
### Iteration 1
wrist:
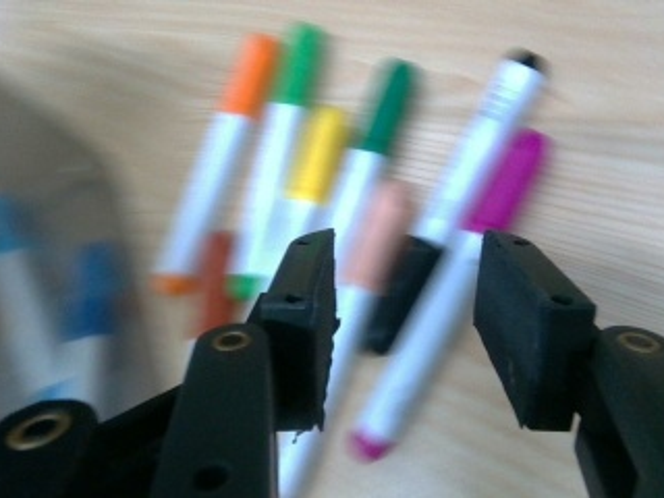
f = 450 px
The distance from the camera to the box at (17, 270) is 245 mm.

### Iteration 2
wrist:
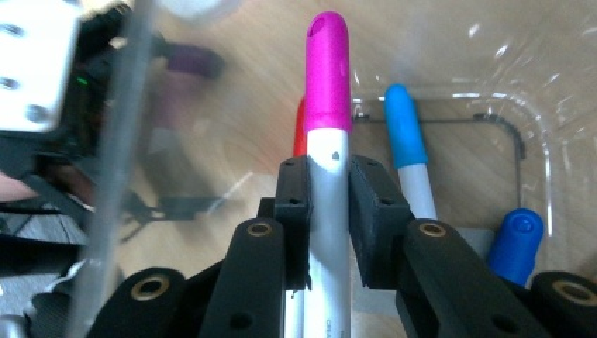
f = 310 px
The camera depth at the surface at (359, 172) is 92 mm.

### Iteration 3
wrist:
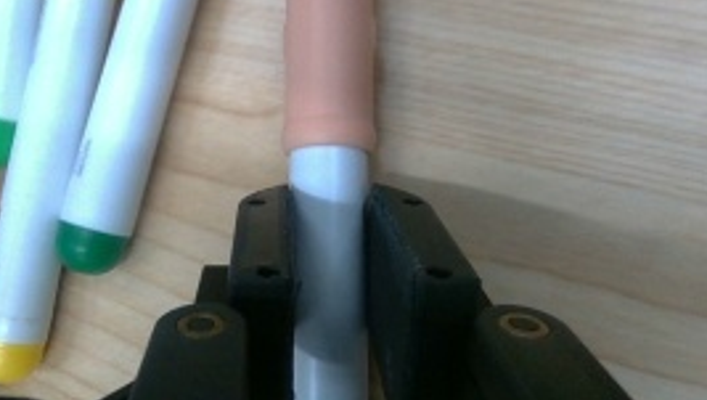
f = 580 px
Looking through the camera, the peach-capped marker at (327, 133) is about 93 mm away.
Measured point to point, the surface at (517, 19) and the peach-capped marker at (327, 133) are 50 mm apart.
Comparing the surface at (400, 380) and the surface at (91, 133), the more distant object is the surface at (91, 133).
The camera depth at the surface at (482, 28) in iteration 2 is 177 mm.
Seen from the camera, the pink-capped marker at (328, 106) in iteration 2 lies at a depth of 104 mm.

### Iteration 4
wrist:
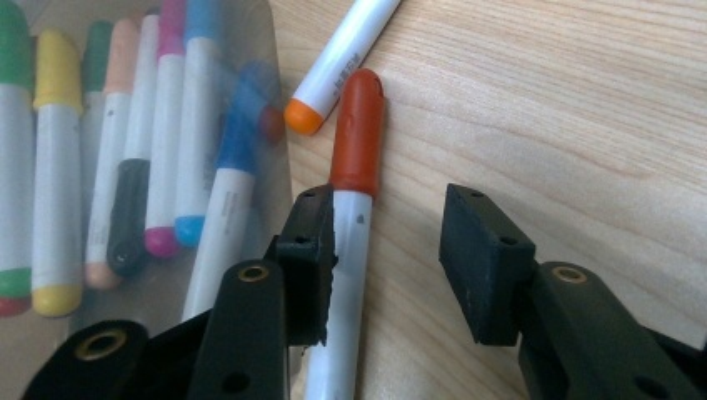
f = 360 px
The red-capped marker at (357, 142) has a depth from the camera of 123 mm.

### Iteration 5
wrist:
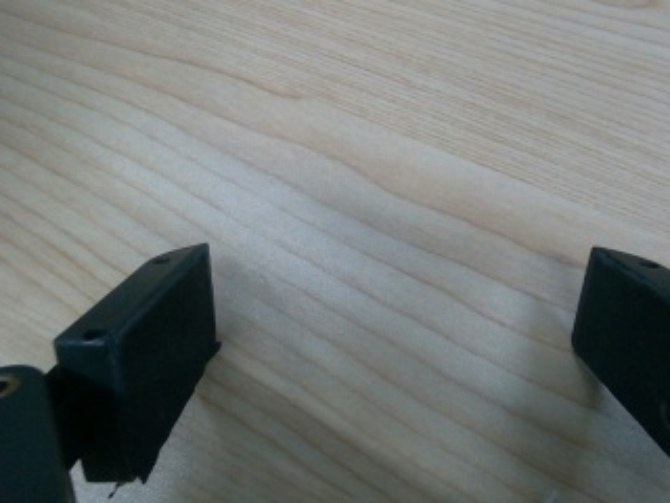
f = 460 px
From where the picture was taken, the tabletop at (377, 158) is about 124 mm away.
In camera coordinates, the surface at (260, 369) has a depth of 99 mm.
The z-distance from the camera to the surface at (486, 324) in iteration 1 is 99 mm.
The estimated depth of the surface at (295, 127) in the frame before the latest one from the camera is 143 mm.
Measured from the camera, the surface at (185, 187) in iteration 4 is 134 mm away.
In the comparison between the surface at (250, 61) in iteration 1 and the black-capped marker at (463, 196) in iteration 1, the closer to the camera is the black-capped marker at (463, 196) in iteration 1.
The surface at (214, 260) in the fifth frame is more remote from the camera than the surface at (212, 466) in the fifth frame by 21 mm.
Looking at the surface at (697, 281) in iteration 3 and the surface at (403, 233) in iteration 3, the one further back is the surface at (697, 281) in iteration 3.
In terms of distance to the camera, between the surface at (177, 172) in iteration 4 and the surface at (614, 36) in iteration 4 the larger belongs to the surface at (177, 172) in iteration 4.
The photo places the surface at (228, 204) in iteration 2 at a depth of 211 mm.
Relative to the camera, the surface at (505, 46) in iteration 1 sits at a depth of 193 mm.
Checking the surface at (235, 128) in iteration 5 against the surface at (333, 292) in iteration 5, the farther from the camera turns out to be the surface at (235, 128) in iteration 5.
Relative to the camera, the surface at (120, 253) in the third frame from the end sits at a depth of 114 mm.
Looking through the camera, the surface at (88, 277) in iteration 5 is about 110 mm away.
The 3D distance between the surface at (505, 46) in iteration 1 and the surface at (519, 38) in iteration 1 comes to 7 mm.
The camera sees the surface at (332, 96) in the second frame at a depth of 105 mm.
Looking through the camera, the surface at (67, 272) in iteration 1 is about 245 mm away.
